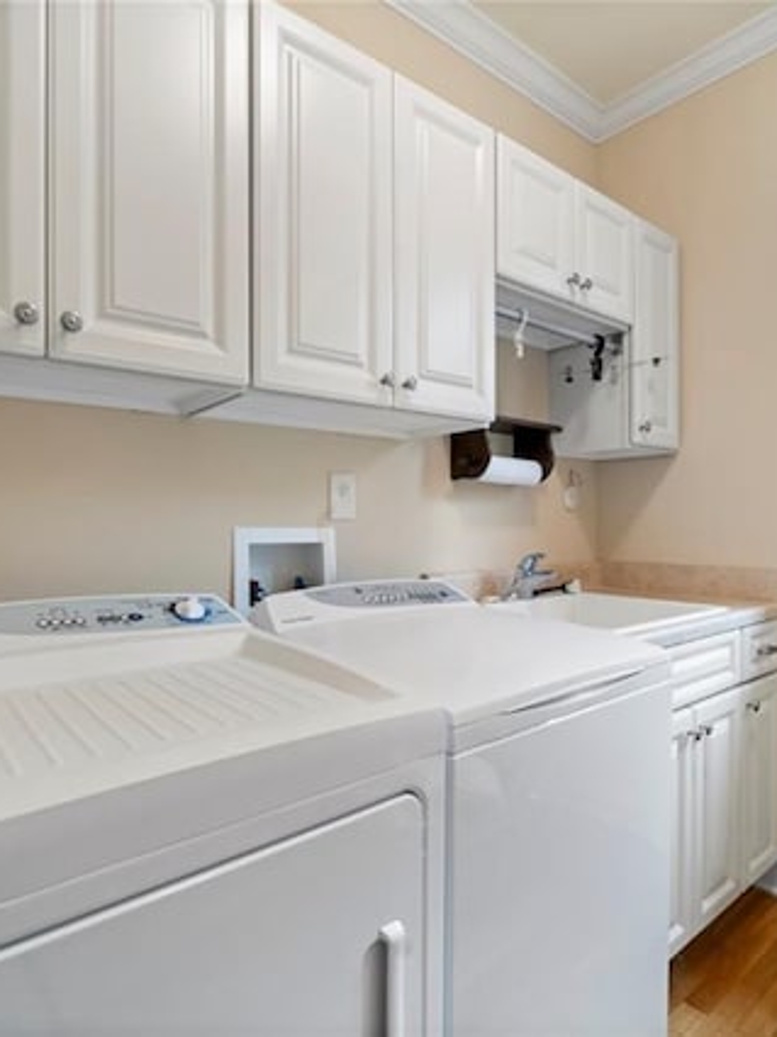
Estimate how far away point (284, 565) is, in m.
1.680
